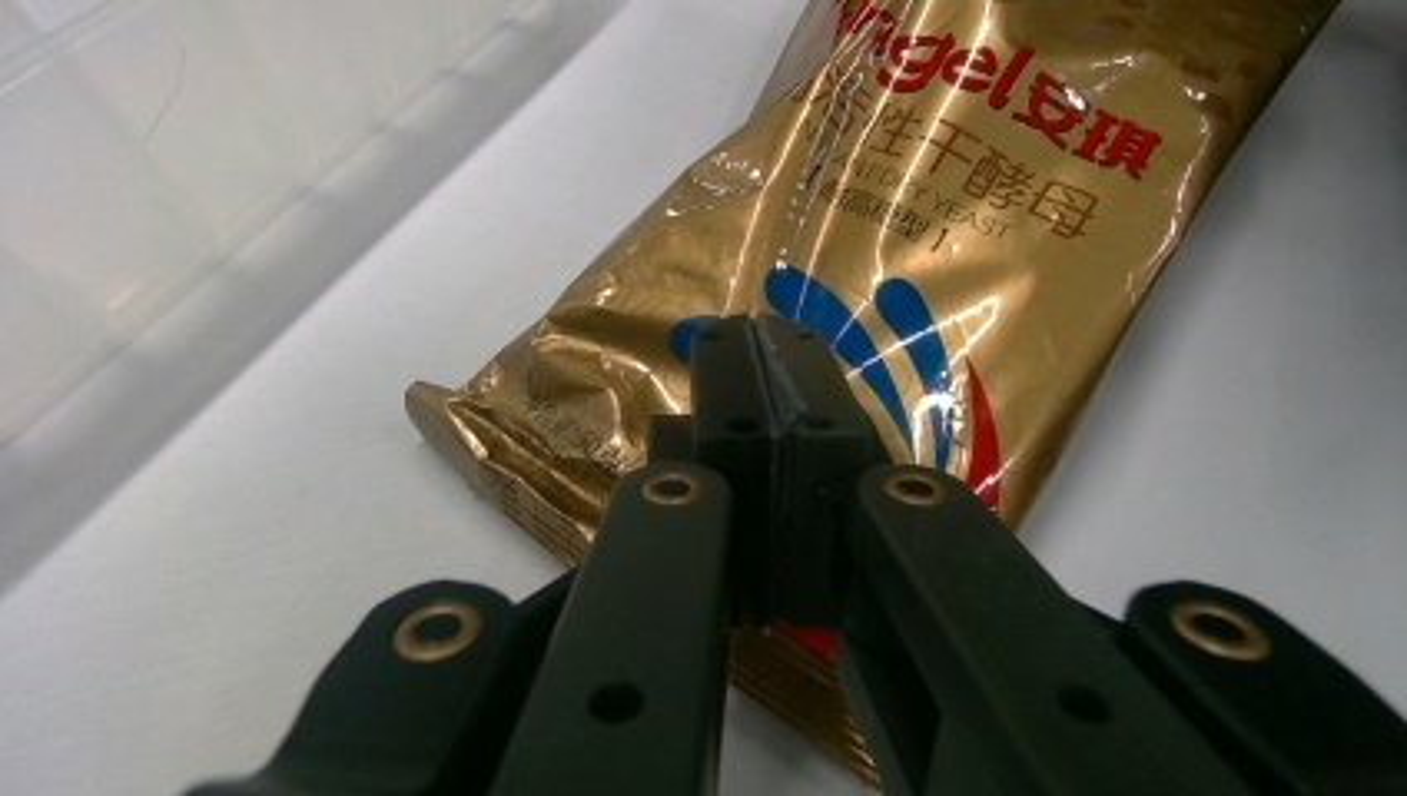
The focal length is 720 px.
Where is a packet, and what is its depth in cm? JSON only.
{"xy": [940, 207], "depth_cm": 10.0}
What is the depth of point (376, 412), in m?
0.13
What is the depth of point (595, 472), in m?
0.10
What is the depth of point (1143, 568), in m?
0.12
